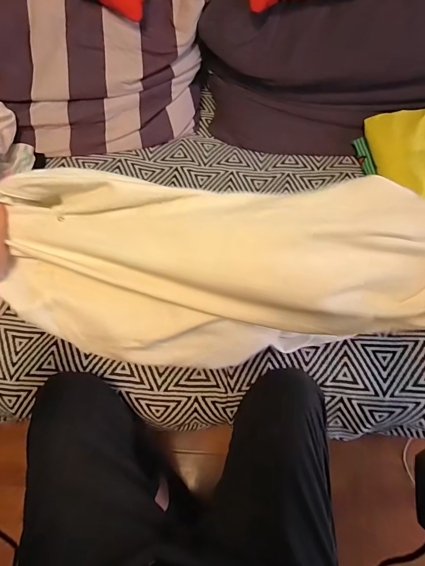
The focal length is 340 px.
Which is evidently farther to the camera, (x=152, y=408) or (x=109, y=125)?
(x=109, y=125)

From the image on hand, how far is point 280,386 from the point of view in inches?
22.73

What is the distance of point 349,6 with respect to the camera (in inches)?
28.00

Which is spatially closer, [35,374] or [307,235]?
[307,235]

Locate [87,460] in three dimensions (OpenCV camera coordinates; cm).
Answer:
(-18.4, 25.8, 51.7)

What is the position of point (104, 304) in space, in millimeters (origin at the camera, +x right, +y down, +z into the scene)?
(-135, 26, 427)

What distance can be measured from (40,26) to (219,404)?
3.024ft

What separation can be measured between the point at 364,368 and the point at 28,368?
64.3 centimetres

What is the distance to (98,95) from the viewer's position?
2.672 ft

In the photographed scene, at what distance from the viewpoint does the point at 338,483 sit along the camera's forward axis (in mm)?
924

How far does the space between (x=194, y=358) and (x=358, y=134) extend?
772 mm

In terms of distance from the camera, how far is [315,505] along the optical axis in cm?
50.4

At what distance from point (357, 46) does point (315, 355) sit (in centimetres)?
70.4

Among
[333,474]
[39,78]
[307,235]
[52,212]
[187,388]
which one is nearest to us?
[307,235]

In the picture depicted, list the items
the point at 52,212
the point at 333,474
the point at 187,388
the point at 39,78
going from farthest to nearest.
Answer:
1. the point at 333,474
2. the point at 39,78
3. the point at 187,388
4. the point at 52,212

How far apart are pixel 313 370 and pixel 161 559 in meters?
0.374

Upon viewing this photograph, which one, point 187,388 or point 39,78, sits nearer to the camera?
point 187,388

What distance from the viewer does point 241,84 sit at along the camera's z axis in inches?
34.37

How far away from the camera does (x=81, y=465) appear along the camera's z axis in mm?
514

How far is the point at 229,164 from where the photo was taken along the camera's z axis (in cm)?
89.7

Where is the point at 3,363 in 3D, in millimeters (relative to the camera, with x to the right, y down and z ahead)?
(-404, 153, 668)

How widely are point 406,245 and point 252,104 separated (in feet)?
2.383

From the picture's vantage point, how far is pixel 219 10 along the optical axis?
75.1 cm
